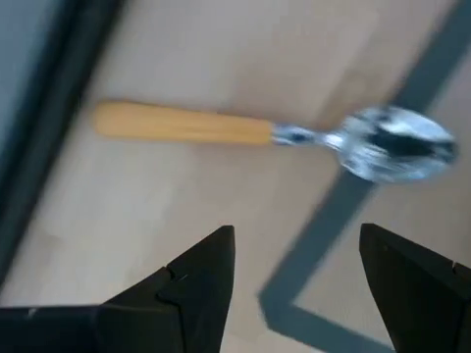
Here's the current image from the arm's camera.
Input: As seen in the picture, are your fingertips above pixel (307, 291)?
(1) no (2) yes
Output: 2
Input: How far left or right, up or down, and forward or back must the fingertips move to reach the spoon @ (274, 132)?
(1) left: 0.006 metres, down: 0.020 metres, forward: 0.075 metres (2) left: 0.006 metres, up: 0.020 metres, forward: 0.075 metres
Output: 2
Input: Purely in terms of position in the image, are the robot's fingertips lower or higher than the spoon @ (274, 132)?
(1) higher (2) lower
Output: 2
